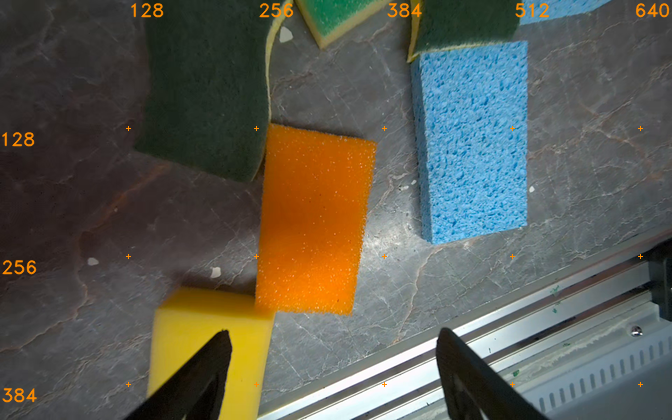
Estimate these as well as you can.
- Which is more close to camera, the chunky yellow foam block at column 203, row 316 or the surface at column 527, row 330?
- the chunky yellow foam block at column 203, row 316
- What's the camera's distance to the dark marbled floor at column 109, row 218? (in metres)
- 0.157 metres
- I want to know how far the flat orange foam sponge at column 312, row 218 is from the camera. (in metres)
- 0.154 metres
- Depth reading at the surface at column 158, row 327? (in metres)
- 0.143 metres
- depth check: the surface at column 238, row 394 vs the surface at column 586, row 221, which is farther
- the surface at column 586, row 221
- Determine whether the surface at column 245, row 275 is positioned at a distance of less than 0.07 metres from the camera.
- no
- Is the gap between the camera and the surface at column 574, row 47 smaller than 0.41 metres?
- yes
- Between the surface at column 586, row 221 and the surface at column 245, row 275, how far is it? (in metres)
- 0.286 metres
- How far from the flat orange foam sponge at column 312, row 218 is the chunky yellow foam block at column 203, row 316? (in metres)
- 0.087 metres
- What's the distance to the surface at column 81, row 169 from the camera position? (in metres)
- 0.151 metres
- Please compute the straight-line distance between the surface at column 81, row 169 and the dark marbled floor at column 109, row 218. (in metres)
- 0.033 metres
